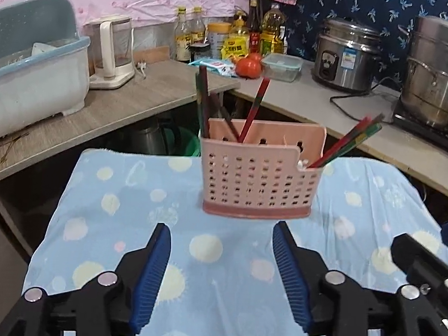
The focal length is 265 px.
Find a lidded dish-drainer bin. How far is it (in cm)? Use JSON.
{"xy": [19, 86], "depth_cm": 45.1}
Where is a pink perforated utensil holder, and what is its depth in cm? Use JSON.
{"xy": [259, 176], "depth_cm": 38.1}
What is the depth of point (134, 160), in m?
0.531
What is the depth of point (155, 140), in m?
0.856
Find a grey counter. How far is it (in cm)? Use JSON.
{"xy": [118, 112], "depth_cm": 62.3}
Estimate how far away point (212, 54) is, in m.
1.045
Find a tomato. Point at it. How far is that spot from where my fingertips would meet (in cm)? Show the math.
Where the fingertips would meet: pixel (219, 227), depth: about 13.1 cm
Tomato: pixel (249, 67), depth: about 91.7 cm
Ahead = object depth - fingertip depth = 91.7 - 13.1 = 78.6 cm
Right of the fingertips: about 10.5 cm
Down from the fingertips: about -36.8 cm
Straight-line distance = sqrt(ahead^2 + right^2 + down^2) = sqrt(78.6^2 + 10.5^2 + (-36.8)^2) = 87.4 cm
